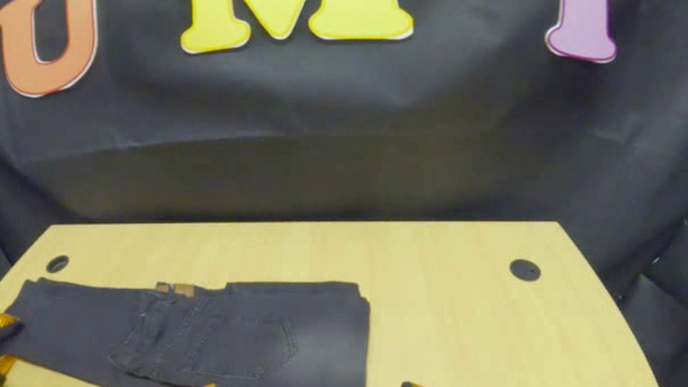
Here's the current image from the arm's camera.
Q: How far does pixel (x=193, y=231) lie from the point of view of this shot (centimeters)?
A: Its depth is about 67.9 centimeters.
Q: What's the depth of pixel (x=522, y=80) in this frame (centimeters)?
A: Its depth is about 55.7 centimeters.
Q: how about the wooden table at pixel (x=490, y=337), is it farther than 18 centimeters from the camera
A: yes
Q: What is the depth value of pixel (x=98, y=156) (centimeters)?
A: About 62.5 centimeters.
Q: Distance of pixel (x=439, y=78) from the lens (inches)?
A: About 22.2 inches from the camera.
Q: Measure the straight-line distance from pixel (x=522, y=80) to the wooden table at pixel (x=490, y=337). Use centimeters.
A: Best guess: 47.6 centimeters.
